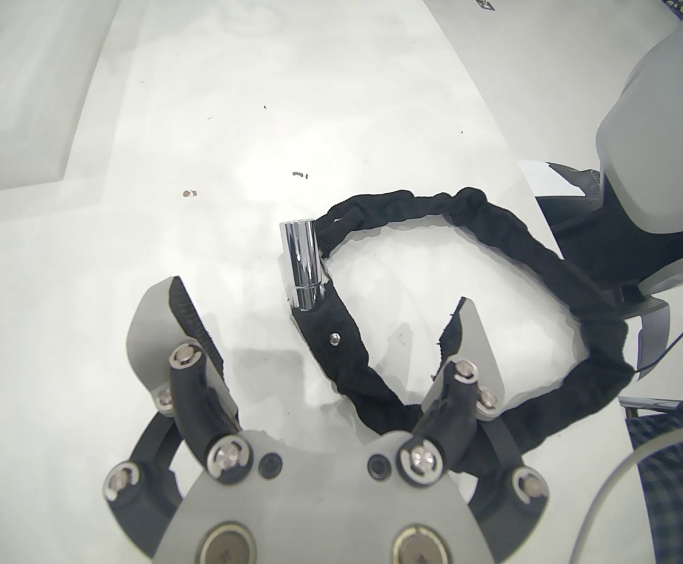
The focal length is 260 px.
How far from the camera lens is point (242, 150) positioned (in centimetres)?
19.5

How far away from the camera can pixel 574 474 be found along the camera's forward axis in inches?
5.69

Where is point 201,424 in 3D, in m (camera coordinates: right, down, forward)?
(-0.034, 0.038, 0.069)

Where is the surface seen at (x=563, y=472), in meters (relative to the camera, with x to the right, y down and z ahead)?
(0.149, 0.116, 0.144)

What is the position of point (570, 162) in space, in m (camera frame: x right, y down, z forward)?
(1.240, -0.637, 1.204)

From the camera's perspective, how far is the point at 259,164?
193mm

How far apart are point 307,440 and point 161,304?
101 mm

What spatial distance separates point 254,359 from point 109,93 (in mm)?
259

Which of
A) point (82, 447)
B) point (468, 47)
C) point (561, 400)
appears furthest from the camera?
point (468, 47)

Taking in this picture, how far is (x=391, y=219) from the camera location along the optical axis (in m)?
0.18

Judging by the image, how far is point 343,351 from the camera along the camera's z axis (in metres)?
0.14

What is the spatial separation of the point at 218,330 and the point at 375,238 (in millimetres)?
121

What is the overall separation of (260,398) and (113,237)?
140mm

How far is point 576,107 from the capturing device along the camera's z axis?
1.39 meters

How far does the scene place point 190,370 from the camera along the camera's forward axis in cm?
8.0

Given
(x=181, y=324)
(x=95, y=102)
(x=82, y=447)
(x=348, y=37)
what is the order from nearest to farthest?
(x=181, y=324) → (x=82, y=447) → (x=95, y=102) → (x=348, y=37)

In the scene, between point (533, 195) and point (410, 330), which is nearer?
point (410, 330)

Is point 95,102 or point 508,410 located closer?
point 508,410

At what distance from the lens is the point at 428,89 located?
0.25 meters

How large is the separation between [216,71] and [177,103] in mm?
53

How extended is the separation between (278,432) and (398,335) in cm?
9.0

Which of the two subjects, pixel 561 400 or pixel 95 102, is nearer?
pixel 561 400

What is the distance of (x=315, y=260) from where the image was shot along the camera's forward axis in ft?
0.44
